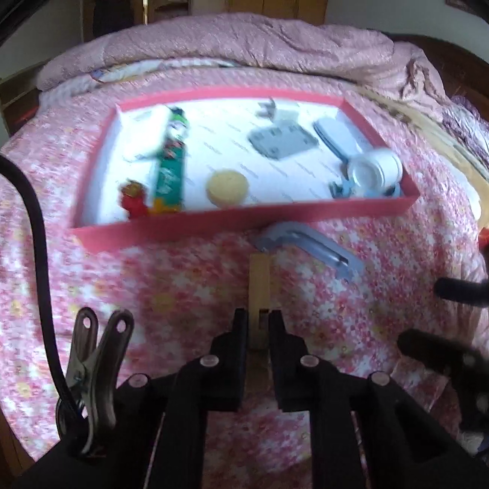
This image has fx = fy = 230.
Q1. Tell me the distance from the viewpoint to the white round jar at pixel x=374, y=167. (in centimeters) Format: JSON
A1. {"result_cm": 16.3}

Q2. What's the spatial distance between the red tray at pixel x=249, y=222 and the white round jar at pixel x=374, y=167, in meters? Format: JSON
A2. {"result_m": 0.115}

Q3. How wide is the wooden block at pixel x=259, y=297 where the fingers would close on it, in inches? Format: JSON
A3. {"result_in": 0.5}

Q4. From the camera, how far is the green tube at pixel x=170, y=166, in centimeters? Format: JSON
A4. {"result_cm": 16.1}

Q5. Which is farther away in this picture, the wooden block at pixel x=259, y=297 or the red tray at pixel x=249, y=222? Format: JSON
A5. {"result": "red tray"}

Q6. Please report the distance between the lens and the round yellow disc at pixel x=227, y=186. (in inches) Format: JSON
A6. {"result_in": 6.3}

